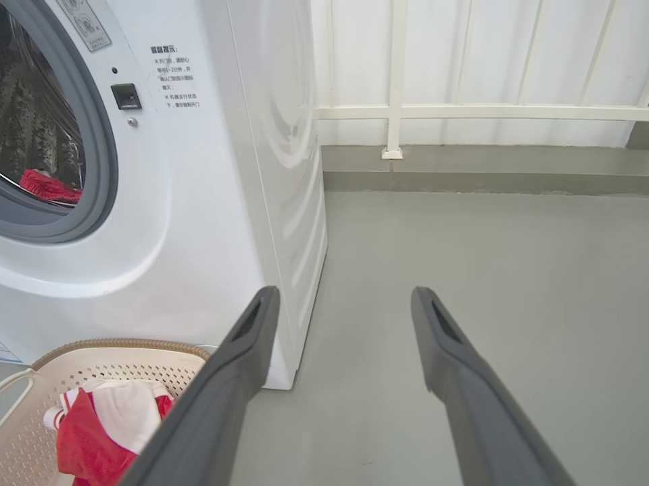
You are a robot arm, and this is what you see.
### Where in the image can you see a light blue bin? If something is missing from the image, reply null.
null

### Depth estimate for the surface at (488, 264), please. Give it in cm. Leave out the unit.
81.8

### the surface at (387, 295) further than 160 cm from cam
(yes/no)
No.

